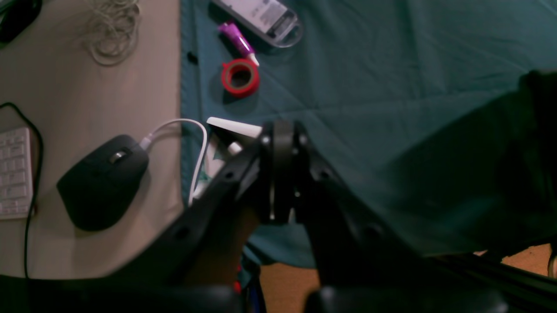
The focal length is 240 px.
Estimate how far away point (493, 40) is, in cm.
27.9
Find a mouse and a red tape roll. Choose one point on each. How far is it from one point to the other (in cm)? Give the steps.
Mouse: pixel (97, 186), depth ≈ 26.9 cm
Red tape roll: pixel (240, 68), depth ≈ 30.5 cm
Difference across the image ≈ 21.7 cm
Depth difference = 30.5 − 26.9 = 3.6 cm
Distance = √(difference across the image² + depth difference²) = √(21.7² + 3.6²) = 22.0 cm
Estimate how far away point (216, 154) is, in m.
0.29
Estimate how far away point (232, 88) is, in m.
0.29
